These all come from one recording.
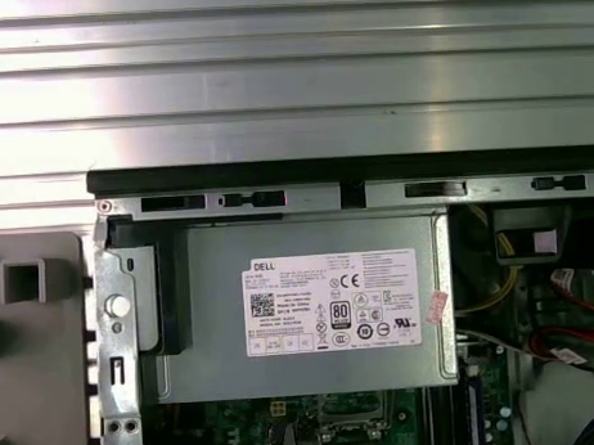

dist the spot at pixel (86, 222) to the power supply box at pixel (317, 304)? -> 0.226m
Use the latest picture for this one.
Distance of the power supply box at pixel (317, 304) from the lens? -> 0.224m
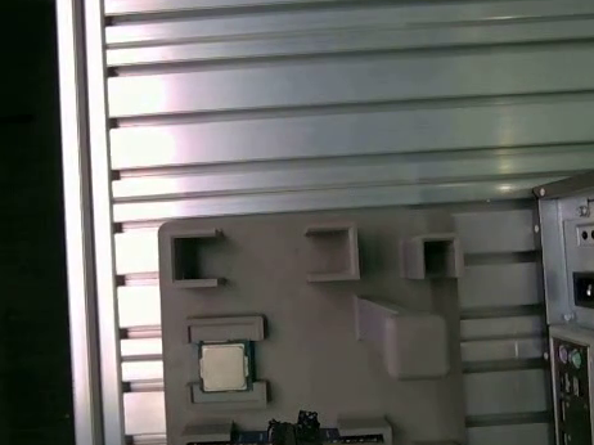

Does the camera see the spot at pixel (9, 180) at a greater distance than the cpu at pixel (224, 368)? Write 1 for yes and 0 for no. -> 1
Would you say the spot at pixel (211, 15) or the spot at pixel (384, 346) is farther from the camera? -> the spot at pixel (211, 15)
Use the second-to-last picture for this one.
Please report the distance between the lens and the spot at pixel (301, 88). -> 0.395m
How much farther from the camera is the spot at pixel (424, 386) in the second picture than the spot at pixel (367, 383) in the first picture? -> 0.149m
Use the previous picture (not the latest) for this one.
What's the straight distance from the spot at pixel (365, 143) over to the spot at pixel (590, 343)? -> 0.201m
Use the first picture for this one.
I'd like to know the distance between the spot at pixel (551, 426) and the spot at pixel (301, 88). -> 0.316m
